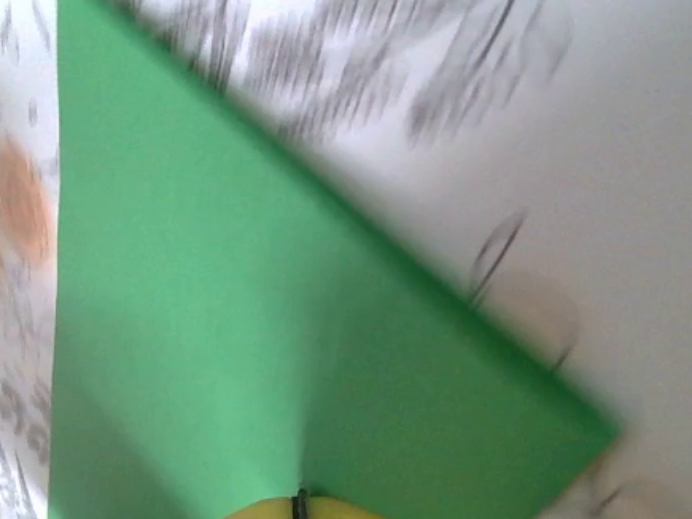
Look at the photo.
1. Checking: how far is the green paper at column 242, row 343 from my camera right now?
91 millimeters.
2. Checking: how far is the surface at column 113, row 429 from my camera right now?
136 millimeters.
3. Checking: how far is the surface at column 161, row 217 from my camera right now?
97 millimeters.
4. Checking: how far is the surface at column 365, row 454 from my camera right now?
79 millimeters.
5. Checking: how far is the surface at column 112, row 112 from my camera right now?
98 millimeters.
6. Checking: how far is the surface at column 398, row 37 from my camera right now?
61 millimeters.
